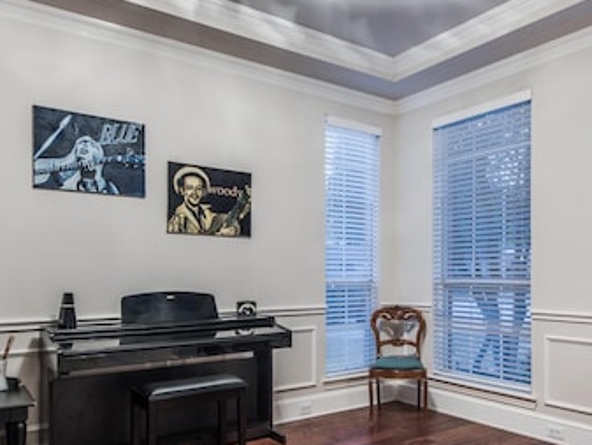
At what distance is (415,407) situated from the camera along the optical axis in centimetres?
478

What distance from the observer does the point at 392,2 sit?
3.75 metres

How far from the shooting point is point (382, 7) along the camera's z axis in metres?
3.82

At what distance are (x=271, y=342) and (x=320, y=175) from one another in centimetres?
162

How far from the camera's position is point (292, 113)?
4.63 metres

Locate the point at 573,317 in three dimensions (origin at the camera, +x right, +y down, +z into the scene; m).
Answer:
(1.94, 0.66, 3.64)

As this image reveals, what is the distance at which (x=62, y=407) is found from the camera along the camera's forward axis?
342cm

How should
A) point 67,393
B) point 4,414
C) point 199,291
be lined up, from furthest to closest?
point 199,291 → point 67,393 → point 4,414

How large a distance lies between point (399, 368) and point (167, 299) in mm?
1988

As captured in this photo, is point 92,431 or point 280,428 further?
point 280,428

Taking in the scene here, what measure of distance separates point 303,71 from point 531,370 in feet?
9.71

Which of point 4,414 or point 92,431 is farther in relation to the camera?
point 92,431

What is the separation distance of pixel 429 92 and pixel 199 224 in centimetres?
242

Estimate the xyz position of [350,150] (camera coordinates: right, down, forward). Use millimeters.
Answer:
(515, -651, 5030)

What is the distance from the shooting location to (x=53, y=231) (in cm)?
355

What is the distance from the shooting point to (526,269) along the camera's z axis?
407cm

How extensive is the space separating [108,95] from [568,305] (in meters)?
3.47

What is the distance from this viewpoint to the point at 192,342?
342cm

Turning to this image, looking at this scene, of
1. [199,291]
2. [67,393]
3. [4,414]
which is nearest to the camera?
[4,414]

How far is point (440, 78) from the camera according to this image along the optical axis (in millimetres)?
4674

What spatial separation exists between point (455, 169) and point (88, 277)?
9.99ft

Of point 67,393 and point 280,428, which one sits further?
point 280,428

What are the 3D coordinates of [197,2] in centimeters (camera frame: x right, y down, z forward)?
(-62, -142, 370)
